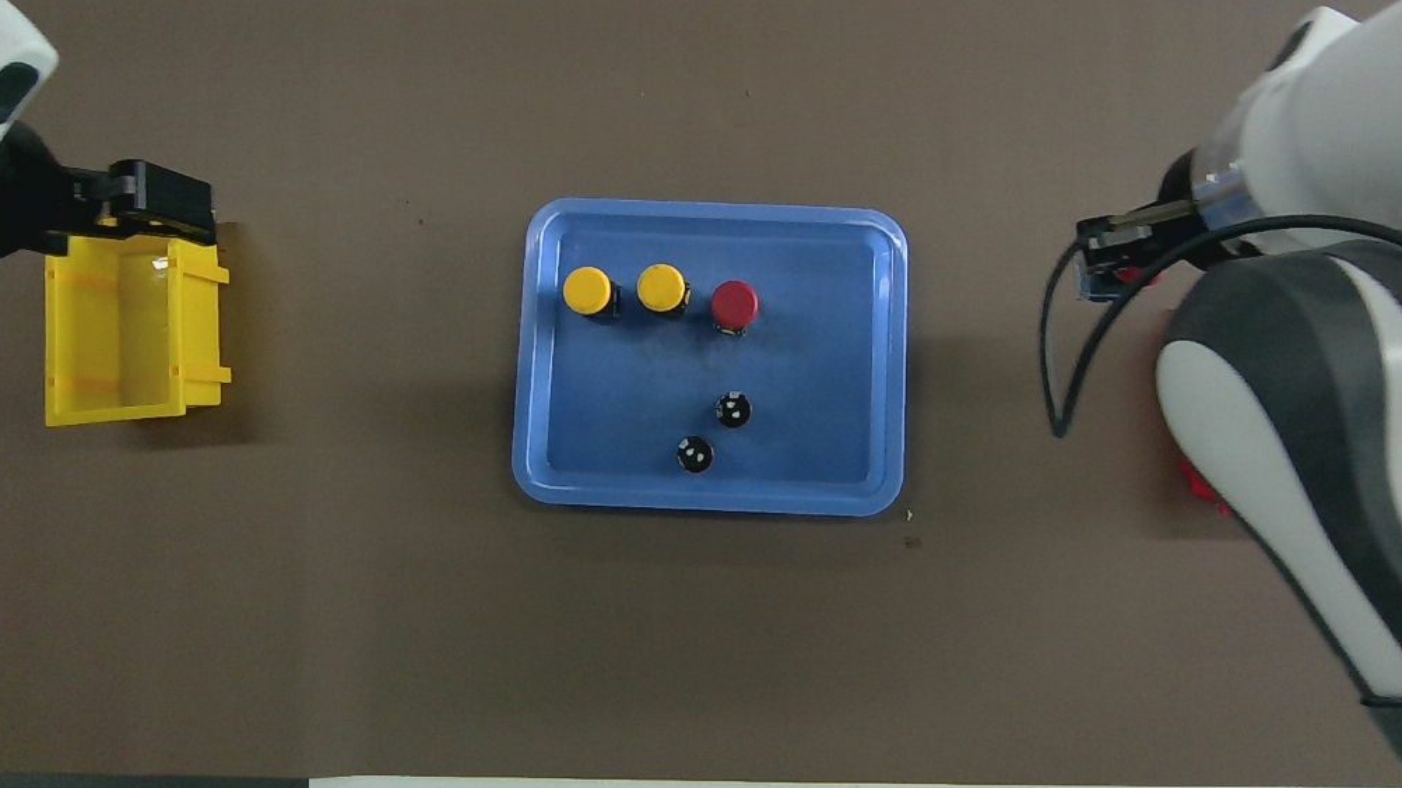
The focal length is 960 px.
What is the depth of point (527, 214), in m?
0.86
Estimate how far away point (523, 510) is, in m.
0.84
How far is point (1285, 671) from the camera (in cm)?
81.7
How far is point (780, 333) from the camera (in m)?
0.85
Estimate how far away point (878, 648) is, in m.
0.82
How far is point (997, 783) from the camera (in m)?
0.81
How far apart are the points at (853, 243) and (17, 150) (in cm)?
60.0
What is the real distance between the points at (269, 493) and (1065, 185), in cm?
76.2
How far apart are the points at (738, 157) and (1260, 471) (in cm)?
60.3
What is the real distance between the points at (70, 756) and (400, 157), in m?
0.58
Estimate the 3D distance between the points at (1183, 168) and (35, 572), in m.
0.96
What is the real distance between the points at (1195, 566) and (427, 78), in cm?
81.3
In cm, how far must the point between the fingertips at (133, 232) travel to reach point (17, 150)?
14.3
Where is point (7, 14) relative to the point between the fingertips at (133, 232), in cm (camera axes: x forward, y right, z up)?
-18.0, 6.0, 7.9
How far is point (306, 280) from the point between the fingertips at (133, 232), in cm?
26.9
